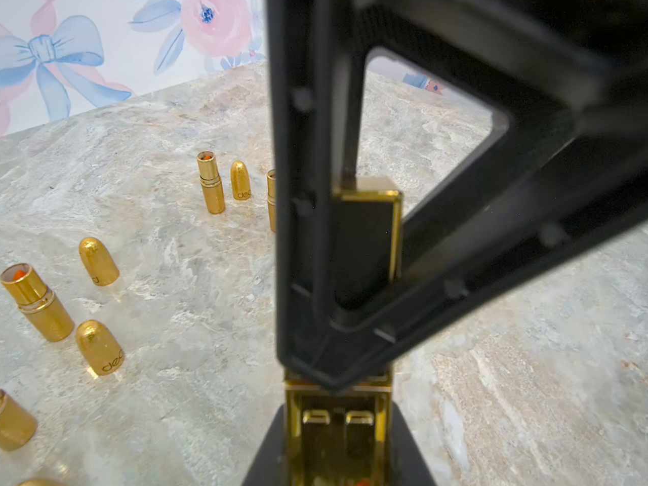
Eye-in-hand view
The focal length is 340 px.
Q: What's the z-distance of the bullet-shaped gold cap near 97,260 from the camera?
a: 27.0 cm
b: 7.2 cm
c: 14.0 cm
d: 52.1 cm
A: a
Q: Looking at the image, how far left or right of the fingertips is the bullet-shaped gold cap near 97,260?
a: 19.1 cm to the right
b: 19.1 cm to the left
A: b
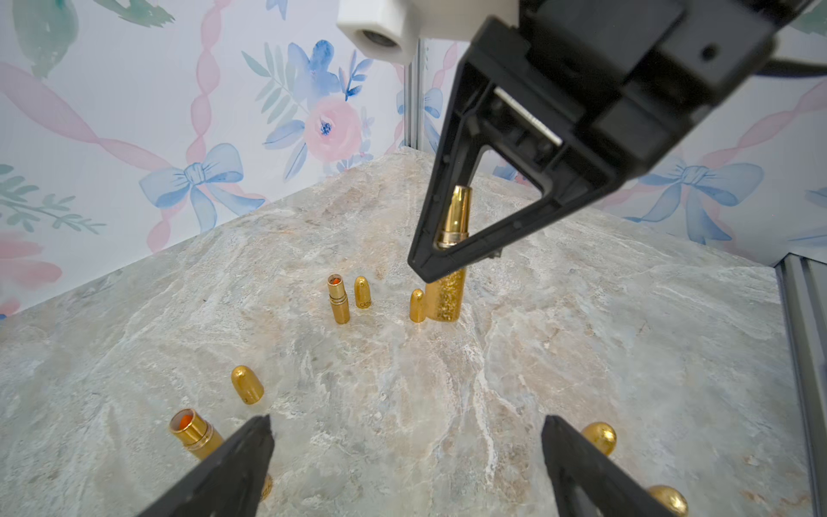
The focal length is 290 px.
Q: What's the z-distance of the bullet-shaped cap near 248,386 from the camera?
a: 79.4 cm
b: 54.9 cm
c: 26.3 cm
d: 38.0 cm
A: c
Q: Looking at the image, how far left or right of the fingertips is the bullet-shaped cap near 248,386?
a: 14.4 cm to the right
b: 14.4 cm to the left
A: b
